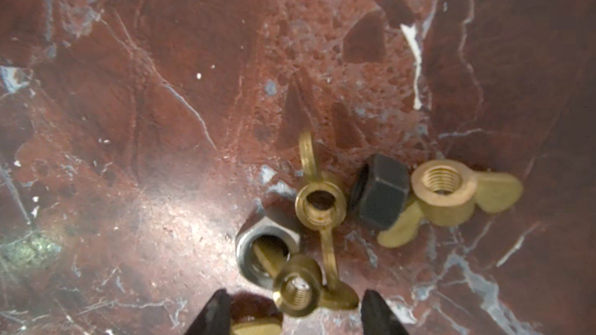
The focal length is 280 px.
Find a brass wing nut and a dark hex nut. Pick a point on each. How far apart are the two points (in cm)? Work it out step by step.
Brass wing nut: pixel (298, 292), depth ~ 8.7 cm
Dark hex nut: pixel (379, 196), depth ~ 8.1 cm
Gap across the image ~ 3.8 cm
Depth gap = 8.7 - 8.1 = 0.6 cm
Straight-line distance = sqrt(gap across the image**2 + depth gap**2) = sqrt(3.8**2 + 0.6**2) = 3.8 cm
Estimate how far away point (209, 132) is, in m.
0.105
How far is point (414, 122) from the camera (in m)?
0.097
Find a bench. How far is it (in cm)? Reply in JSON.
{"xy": [123, 70], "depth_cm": 10.4}
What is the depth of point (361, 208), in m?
0.083
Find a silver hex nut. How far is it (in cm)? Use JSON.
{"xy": [245, 255], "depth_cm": 9.7}
